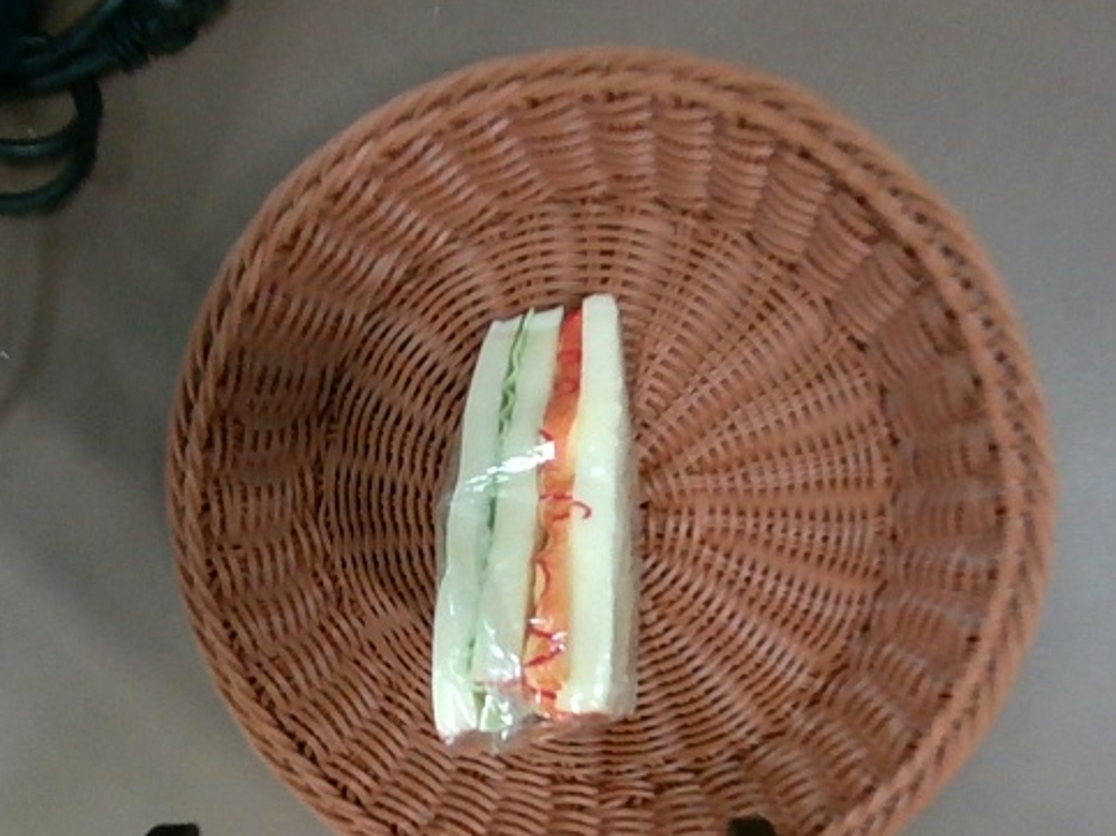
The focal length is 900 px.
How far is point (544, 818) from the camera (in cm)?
34.3
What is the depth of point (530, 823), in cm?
34.2
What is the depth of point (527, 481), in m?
0.263
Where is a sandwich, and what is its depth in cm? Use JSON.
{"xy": [537, 527], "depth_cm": 25.4}
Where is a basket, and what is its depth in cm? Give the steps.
Position in the image: (872, 433)
Edges: (198, 634), (1019, 338)
Apparent size = √((1019 - 198)² + (634 - 338)²) = 873 px
Physical size ≈ 28.7 cm
Distance = focal length · physical size / apparent size = 900 · 28.7 / 873 = 29.6 cm
